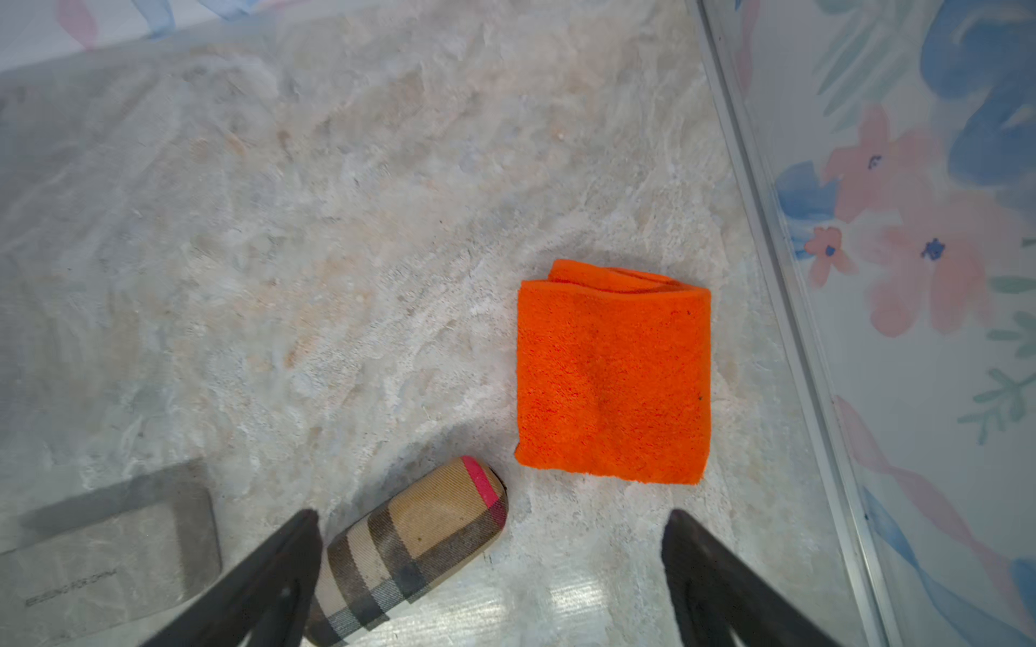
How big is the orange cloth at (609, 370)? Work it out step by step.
True span: about 14.3 cm
Endpoints: (517, 369), (709, 373)
Apparent span = sqrt((709 - 517)^2 + (373 - 369)^2) = 192 px
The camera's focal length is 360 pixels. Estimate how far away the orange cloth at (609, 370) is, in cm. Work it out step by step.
Distance = focal length * true span / apparent span = 360 * 14.3 / 192 = 26.8 cm
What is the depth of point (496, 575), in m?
0.28
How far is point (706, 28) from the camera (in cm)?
34.1
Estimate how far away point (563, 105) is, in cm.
33.1
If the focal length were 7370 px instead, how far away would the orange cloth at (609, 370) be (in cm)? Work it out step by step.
Distance = focal length * true span / apparent span = 7370 * 14.3 / 192 = 548.9 cm
